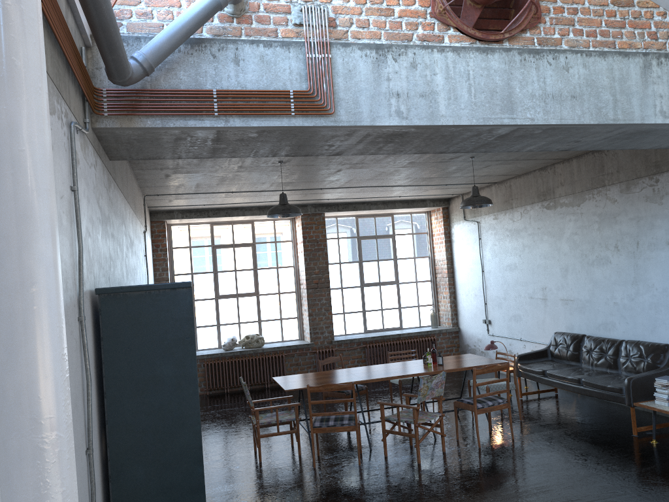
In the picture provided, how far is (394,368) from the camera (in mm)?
8150

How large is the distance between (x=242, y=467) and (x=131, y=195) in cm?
368

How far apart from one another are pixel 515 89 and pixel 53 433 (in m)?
4.64

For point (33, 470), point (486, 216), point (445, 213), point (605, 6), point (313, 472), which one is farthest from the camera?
point (445, 213)

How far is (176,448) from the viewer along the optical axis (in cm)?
356

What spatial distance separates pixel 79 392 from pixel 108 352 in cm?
54

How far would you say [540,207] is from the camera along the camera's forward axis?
10353 millimetres

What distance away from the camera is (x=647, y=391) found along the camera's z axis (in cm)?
721

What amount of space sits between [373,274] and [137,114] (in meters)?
10.4

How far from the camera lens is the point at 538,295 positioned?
1059cm

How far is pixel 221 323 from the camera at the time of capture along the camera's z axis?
13.1 metres

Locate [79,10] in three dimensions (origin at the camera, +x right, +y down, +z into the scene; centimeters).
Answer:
(-158, -149, 359)

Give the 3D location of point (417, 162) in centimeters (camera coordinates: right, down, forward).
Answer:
(128, -136, 887)

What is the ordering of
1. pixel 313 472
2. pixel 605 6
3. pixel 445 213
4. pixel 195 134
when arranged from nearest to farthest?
pixel 195 134, pixel 605 6, pixel 313 472, pixel 445 213

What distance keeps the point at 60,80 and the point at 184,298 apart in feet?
4.66

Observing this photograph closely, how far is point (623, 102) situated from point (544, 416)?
4.91 meters

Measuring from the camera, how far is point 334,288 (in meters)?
13.8

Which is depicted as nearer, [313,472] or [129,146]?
[129,146]

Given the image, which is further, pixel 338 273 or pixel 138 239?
pixel 338 273

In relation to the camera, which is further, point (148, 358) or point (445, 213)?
point (445, 213)

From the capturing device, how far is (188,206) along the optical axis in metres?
11.8

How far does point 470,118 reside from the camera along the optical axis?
482 cm

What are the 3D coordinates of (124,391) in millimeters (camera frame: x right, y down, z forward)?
(-1271, 852, 3507)
